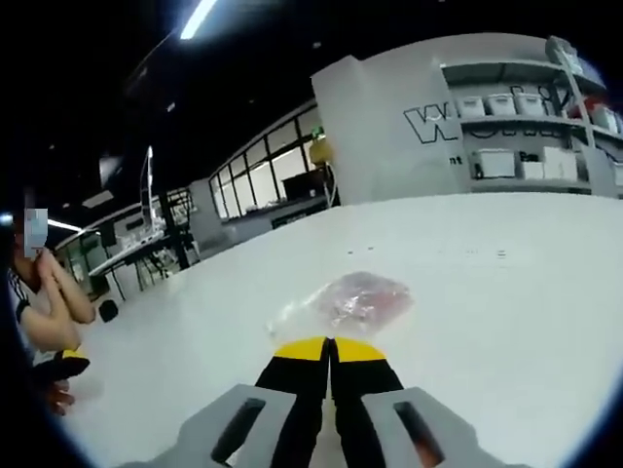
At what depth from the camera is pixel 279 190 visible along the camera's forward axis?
438.9 centimetres

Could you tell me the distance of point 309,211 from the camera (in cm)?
250.1

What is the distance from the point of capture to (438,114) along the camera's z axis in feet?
5.80

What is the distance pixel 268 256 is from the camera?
45.2 cm

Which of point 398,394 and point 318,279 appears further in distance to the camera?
point 318,279

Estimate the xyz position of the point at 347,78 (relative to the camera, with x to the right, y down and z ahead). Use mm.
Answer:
(303, -2214, 2099)

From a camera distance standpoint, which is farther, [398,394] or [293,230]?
[293,230]

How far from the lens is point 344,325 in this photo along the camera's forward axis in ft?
0.57

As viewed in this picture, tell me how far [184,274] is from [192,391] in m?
0.48

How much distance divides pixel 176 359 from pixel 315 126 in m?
3.89

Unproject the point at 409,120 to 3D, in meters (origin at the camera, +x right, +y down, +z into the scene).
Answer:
(1.017, -1.474, 1.997)

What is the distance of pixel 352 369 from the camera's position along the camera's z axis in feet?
0.23

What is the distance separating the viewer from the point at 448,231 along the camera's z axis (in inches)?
12.75

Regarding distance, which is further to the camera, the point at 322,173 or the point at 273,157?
the point at 273,157

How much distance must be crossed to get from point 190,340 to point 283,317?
0.12 m

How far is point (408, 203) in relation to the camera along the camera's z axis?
2.246 feet

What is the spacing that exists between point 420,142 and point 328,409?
259.5 centimetres
